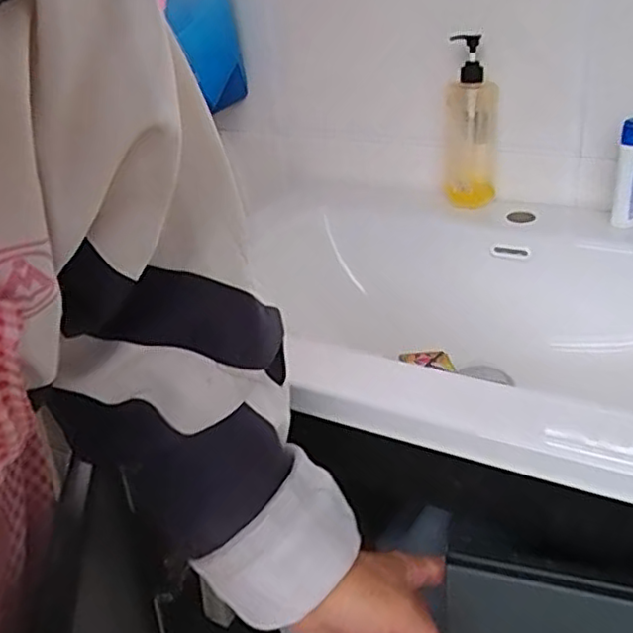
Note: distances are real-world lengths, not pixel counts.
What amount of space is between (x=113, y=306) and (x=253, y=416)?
13.7 cm

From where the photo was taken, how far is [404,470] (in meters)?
0.529

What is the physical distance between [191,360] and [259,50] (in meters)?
0.740

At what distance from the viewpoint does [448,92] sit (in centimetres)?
82.7

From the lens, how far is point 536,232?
2.581 ft

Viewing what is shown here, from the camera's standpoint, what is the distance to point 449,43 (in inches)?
31.40

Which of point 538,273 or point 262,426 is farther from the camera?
point 538,273

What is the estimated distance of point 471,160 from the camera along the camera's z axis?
0.845 meters

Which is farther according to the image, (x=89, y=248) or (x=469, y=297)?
(x=469, y=297)

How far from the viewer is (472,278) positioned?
0.821 meters

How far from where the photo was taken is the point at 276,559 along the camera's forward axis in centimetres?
38.7

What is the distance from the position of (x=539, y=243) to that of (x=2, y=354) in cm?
67.0

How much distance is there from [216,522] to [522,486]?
236mm

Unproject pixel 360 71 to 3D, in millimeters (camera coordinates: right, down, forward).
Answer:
(65, -366, 920)

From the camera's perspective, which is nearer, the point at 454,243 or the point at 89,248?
the point at 89,248

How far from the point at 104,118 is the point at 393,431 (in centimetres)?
32.4

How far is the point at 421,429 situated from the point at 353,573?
108mm

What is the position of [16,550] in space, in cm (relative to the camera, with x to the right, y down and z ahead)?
(-20.0, 15.5, 46.5)

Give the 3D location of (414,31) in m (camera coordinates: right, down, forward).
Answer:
(0.136, -0.398, 0.845)

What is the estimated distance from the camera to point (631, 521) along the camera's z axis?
447 mm

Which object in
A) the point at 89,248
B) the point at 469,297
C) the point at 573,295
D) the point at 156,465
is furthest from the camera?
the point at 469,297

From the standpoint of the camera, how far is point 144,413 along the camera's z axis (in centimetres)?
37.0

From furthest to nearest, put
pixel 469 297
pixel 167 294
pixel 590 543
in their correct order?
pixel 469 297
pixel 590 543
pixel 167 294
